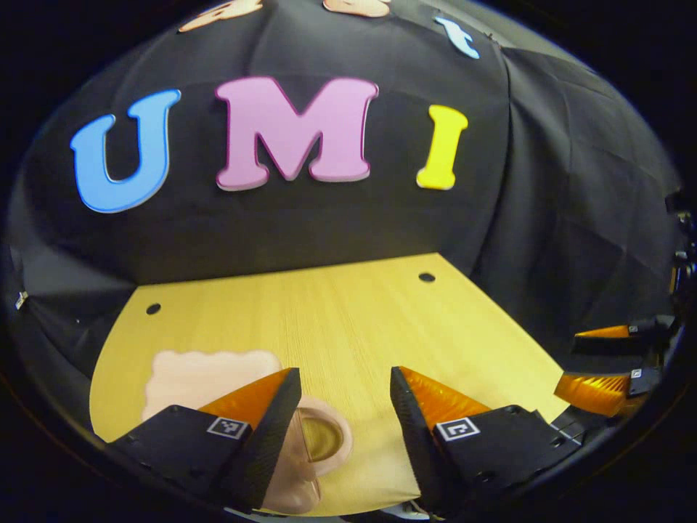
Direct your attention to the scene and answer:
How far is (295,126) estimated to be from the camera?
39.4cm

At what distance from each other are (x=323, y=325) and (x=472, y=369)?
0.344 m

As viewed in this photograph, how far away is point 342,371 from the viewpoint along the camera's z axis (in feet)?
1.276

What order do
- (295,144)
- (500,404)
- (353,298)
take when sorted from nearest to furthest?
1. (500,404)
2. (295,144)
3. (353,298)

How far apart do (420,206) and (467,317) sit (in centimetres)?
36.1

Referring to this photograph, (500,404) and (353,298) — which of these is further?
(353,298)

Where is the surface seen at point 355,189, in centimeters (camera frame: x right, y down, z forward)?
(1.7, -19.7, 53.2)

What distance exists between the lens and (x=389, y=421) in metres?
0.292

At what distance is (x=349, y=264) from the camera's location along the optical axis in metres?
0.695

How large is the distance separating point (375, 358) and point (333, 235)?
1.188 ft

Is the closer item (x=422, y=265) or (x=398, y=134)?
(x=398, y=134)

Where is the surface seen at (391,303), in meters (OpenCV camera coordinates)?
(0.107, 0.119, 0.557)

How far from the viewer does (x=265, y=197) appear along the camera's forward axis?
0.486m

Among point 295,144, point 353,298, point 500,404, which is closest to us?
point 500,404

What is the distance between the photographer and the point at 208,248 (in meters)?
0.538

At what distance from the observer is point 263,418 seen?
0.255 ft

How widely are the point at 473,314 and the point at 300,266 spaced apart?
0.500 meters

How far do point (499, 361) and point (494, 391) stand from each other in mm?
101

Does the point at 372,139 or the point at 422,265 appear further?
the point at 422,265

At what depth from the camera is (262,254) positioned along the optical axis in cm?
59.4

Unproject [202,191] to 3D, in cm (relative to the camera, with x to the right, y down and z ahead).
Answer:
(-32.5, -18.0, 42.4)

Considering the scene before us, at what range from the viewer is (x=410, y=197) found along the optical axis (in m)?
0.580

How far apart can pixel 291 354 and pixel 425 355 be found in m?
0.271
